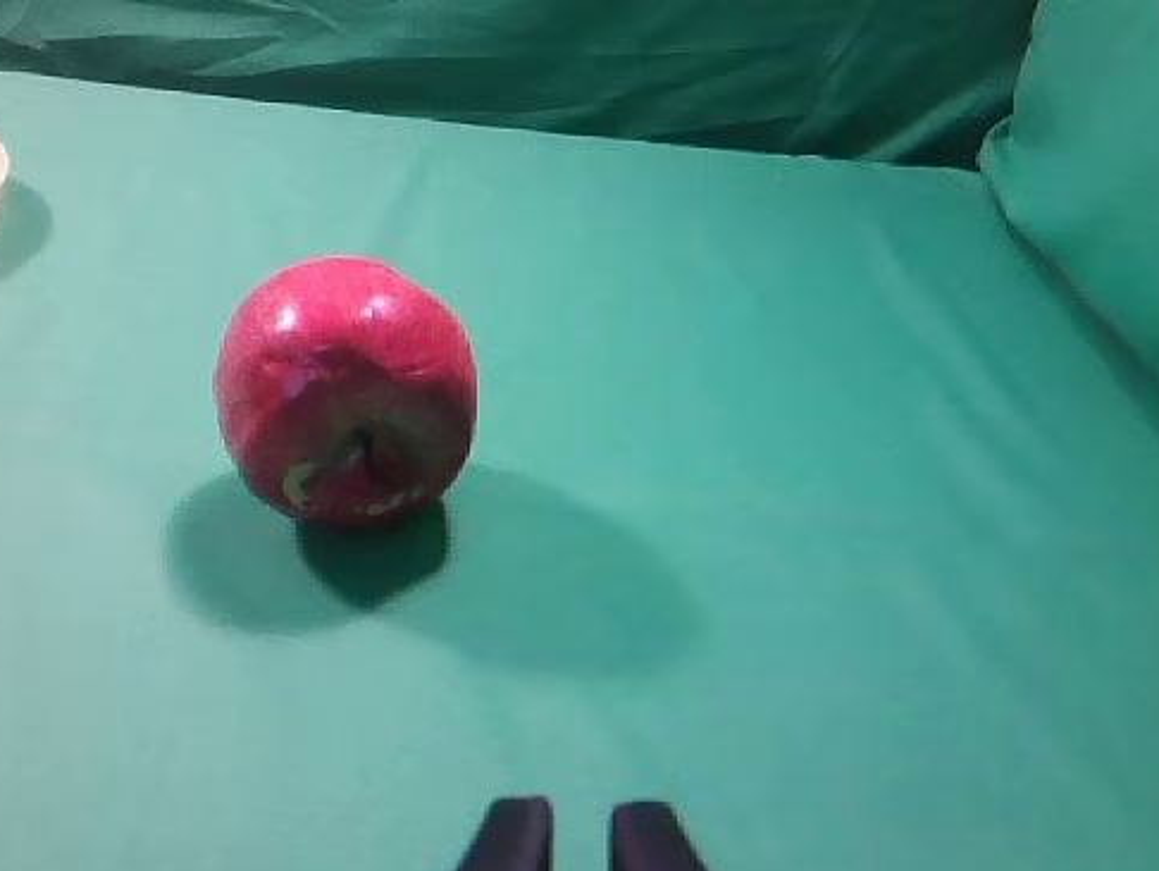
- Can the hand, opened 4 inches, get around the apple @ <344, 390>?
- yes
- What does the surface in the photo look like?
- It is a flat, green surface that looks covered in cloth.
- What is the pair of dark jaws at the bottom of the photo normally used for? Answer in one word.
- Gripping
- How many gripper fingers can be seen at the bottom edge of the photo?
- Two fingers
